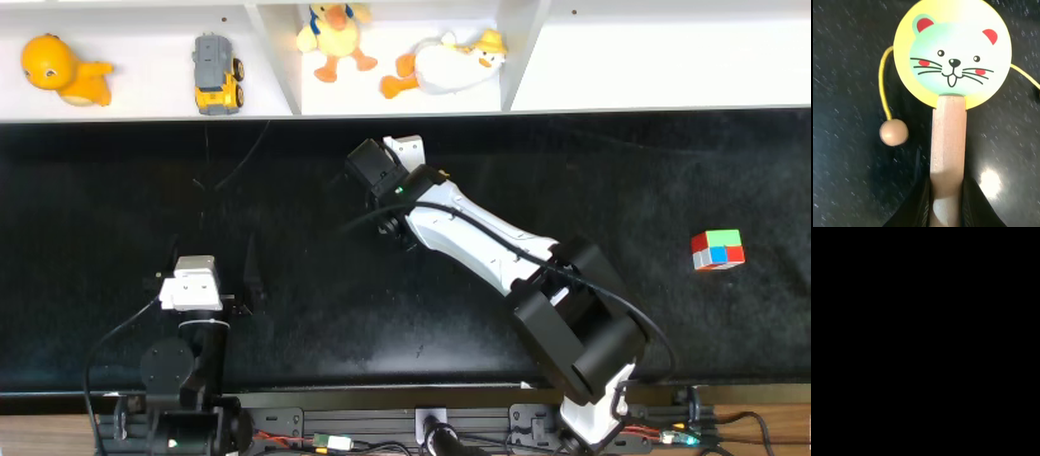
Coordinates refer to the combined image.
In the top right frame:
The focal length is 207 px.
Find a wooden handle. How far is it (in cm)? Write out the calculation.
Pixel: (948, 145)
Opposite edges: (930, 160), (963, 162)
Span in the image = sqrt((963 - 930)^2 + (162 - 160)^2) = 33 px
Real span ≈ 1.4 cm
Depth = focal length * real span / span in the image = 207 * 1.4 / 33 = 8.8 cm
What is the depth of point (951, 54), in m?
0.080
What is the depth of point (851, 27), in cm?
9.1
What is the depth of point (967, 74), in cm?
8.2
